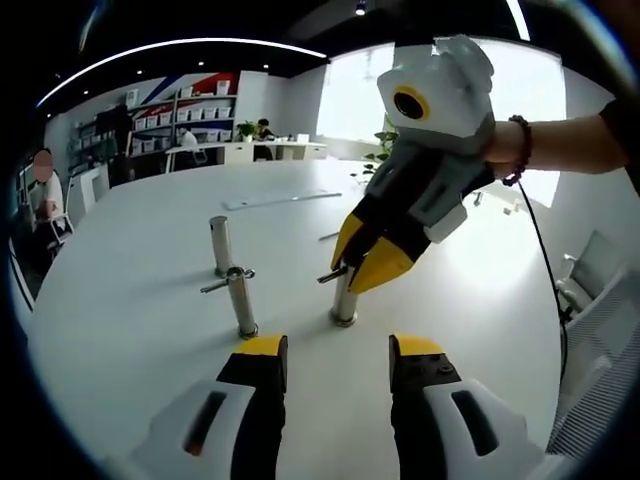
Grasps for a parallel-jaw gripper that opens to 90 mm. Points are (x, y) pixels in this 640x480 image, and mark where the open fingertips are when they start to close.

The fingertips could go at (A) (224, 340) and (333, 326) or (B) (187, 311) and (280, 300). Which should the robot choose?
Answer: B

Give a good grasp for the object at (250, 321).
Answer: [[192, 312], [274, 298]]

